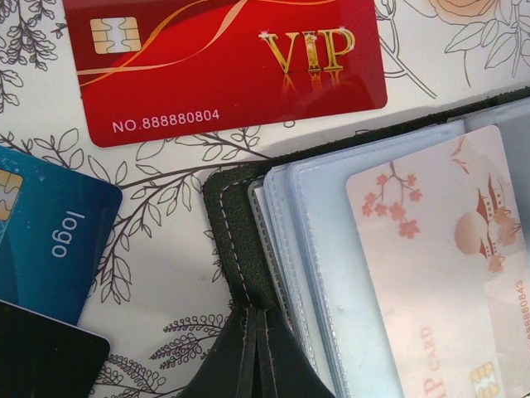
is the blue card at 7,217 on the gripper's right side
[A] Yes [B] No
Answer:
B
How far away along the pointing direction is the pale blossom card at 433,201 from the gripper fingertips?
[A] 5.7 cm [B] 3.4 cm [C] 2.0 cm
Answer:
C
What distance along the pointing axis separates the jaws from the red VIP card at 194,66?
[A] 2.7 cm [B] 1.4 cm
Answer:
A
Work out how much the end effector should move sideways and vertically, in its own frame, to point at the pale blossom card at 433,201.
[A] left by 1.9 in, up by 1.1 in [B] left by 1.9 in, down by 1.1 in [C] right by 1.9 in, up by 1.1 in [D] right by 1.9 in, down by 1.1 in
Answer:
C
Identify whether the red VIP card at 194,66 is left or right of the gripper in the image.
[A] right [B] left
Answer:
B
